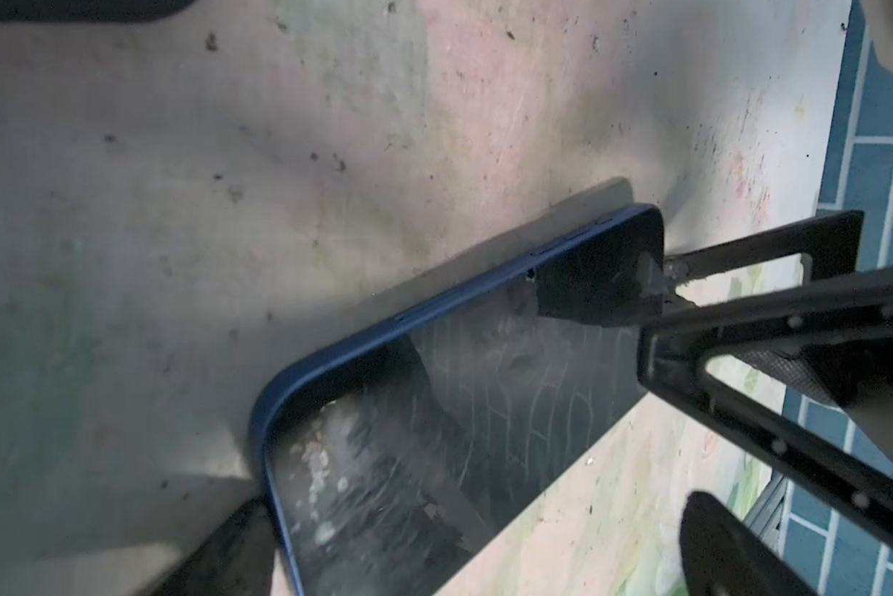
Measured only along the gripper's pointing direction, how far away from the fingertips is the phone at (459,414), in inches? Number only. 1.3
